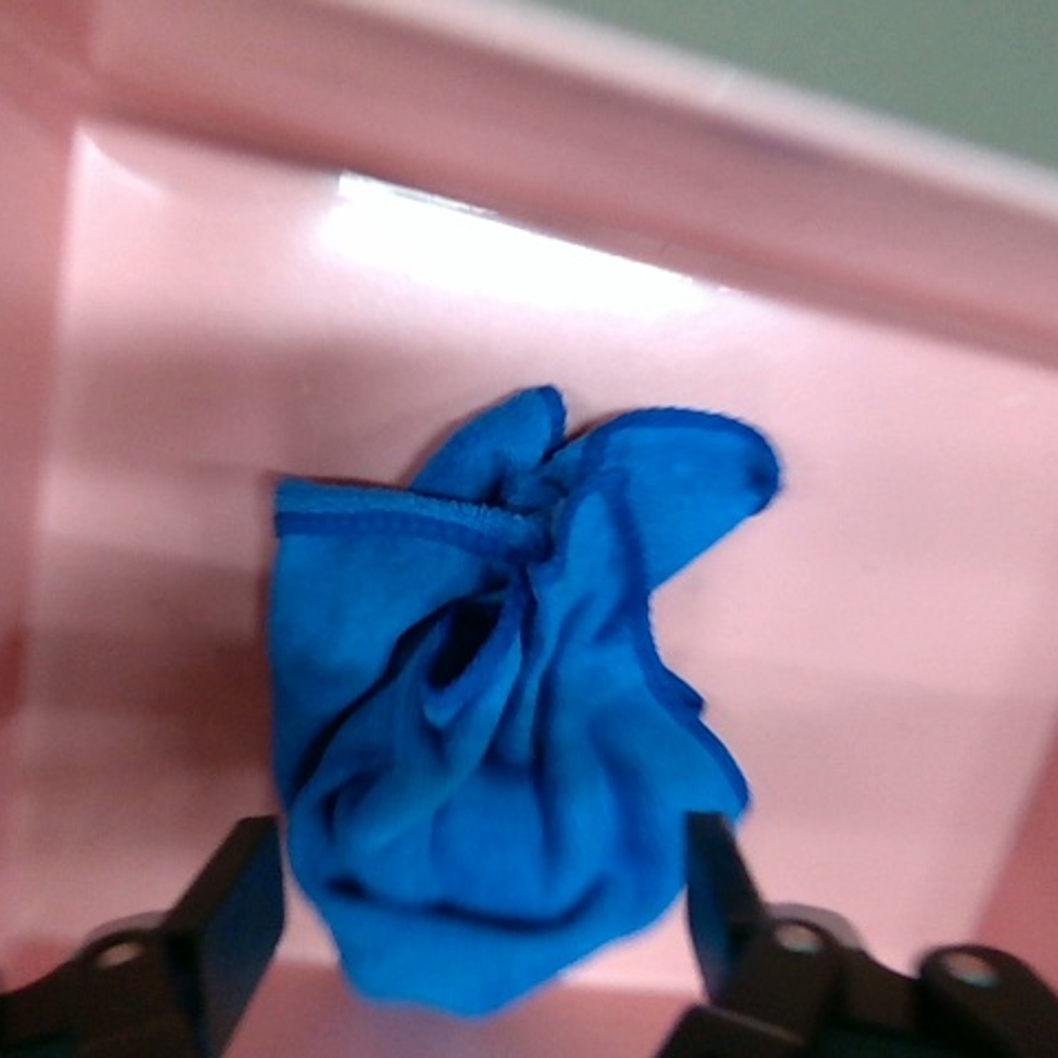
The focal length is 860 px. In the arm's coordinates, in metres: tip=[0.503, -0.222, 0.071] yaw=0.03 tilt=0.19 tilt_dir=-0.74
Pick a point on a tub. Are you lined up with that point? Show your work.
Tub: pixel (929, 662)
Where the gripper would land: (473, 786)
Gap right in the image: about 0.139 m
Gap up in the image: about -0.002 m
Image right, in the arm's axes = (cos(yaw), sin(yaw)) = (cos(0.03), sin(0.03)) = (1.000, 0.030)
Image up, in the arm's axes = (-sin(yaw), cos(yaw)) = (-0.030, 1.000)
Move = gap right * image right + gap up * image up = 0.139 * (1.000, 0.030) + (-0.002) * (-0.030, 1.000) = (0.139, 0.002) m
New position = tip + move = (0.503, -0.222) + (0.139, 0.002) = (0.642, -0.220) m
Distance to move = sqrt(0.139^2 + 0.002^2) = 0.139 m
Lined up (within 0.02 m)? 0.139 >= 0.02, so no
